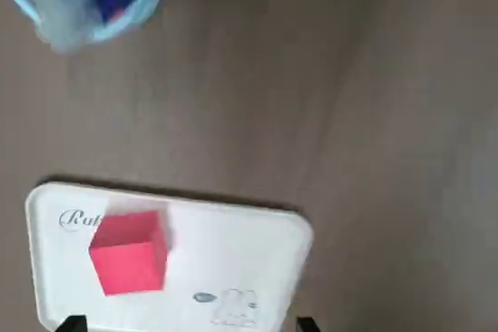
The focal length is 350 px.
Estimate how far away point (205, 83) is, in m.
0.331
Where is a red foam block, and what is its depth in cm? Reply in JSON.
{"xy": [128, 252], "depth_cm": 34.6}
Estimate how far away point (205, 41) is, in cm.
31.4
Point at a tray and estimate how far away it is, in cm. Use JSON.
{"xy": [239, 258], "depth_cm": 42.5}
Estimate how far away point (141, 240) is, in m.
0.346
